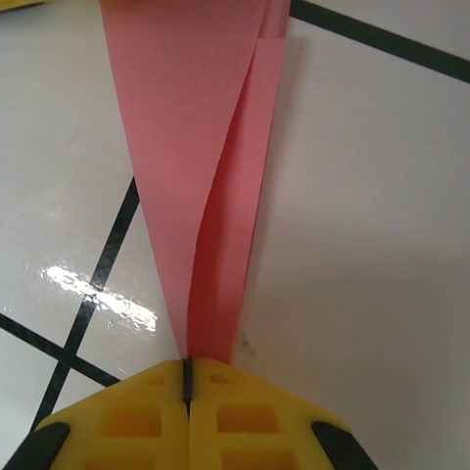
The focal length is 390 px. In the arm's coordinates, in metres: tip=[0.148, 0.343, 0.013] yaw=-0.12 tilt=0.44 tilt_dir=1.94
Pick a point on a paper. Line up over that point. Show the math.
Paper: at (183, 54)
Spot straight below the gripper: (192, 374)
Gap right in the picture: about 0.001 m
Gap up in the picture: about 0.074 m
Picture right, in the arm's axes = (cos(yaw), sin(yaw)) = (cos(-0.12), sin(-0.12)) = (0.993, -0.120)
Picture up, in the arm's axes = (-sin(yaw), cos(yaw)) = (0.120, 0.993)
Move = gap right * picture right + gap up * picture up = 0.001 * (0.993, -0.120) + 0.074 * (0.120, 0.993) = (0.010, 0.073) m
Goal = tip + move = (0.148, 0.343) + (0.010, 0.073) = (0.158, 0.416) m
Length of the move = sqrt(0.010^2 + 0.073^2) = 0.074 m
Lined up already (within 0.02 m)? 0.074 >= 0.02, so no
